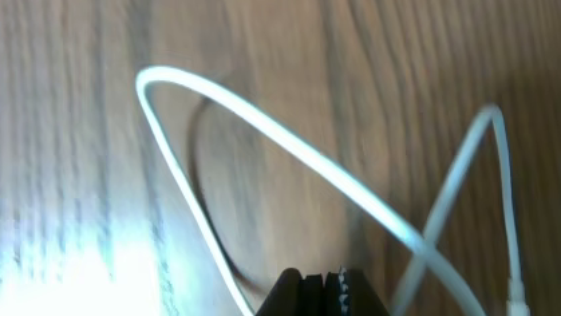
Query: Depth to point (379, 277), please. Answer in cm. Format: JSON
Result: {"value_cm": 15.4}
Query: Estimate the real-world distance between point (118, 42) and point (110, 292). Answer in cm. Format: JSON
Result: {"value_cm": 8.9}
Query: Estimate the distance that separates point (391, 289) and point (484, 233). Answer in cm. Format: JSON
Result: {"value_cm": 4.0}
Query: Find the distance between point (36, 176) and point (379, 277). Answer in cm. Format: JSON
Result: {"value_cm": 12.5}
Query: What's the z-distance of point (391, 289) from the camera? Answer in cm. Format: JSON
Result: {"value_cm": 15.3}
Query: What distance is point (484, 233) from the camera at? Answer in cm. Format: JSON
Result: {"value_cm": 15.5}
